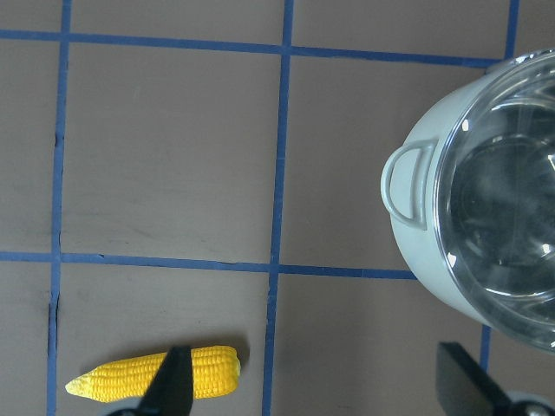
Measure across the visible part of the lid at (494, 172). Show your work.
Physical span ≈ 19.3 cm
Edges: (494, 81), (494, 326)
Apparent span = 326 - 81 = 245 px
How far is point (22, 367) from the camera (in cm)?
44.6
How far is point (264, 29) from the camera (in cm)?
43.3
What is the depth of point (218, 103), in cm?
43.6
